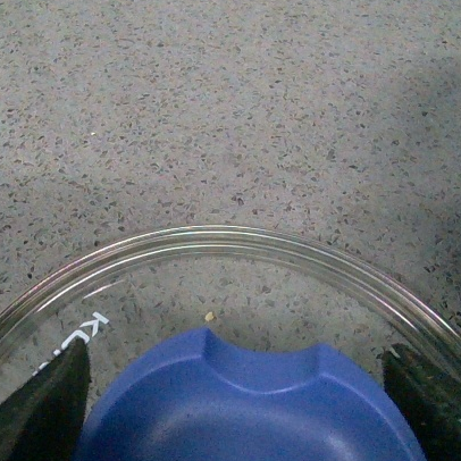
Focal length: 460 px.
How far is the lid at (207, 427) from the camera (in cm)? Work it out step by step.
Real size: about 5.5 cm
Edges: (83, 428), (407, 427)
Size in pixels = sqrt((407 - 83)^2 + (428 - 427)^2) = 324 px
Depth = focal length * real size / size in pixels = 460 * 5.5 / 324 = 7.8 cm
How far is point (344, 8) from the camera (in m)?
0.25
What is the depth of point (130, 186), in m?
0.17
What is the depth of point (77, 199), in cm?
17.2
